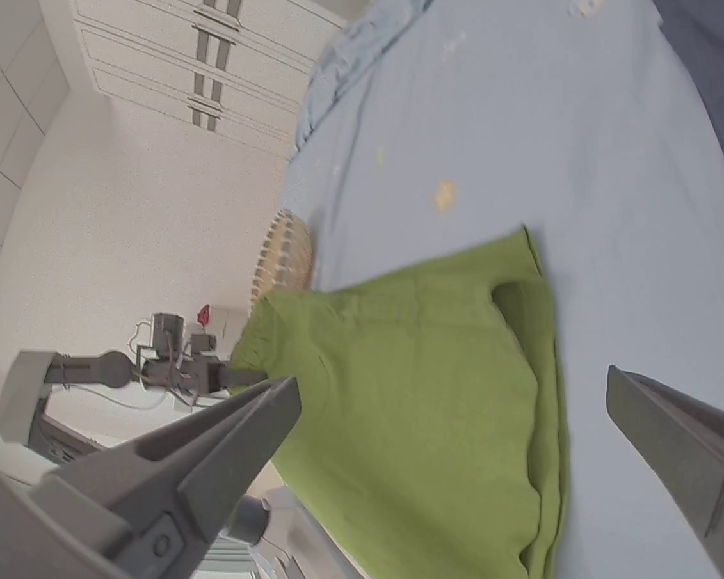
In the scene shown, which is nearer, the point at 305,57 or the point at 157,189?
the point at 305,57

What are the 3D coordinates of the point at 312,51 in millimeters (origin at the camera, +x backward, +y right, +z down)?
(-1349, -290, -1100)

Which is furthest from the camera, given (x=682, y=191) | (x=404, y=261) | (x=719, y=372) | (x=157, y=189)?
(x=157, y=189)

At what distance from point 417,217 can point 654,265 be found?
25.9cm

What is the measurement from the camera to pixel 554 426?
173 millimetres

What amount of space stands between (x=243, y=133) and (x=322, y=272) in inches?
84.24

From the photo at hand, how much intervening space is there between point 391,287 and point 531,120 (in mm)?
217

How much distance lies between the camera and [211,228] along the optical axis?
9.251 feet

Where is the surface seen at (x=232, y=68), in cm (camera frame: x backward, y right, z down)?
(-156.8, -77.9, -114.9)

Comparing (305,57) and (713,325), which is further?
(305,57)

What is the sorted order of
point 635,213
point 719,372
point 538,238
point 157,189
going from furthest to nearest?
point 157,189
point 538,238
point 635,213
point 719,372

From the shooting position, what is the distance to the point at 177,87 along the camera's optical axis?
5.970 ft

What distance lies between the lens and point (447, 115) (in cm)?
34.6

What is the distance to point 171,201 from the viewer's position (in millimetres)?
2626

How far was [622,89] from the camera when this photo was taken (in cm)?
14.8

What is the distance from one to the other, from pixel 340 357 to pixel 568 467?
0.294m

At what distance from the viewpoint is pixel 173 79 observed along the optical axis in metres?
1.738

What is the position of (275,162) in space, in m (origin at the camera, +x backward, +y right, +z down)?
(-2.597, -0.734, -0.995)

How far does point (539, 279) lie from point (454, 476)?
160mm

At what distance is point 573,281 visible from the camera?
0.586 ft

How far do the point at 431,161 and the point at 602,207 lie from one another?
23.0 centimetres

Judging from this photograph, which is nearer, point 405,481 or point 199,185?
point 405,481

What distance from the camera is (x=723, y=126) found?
90mm
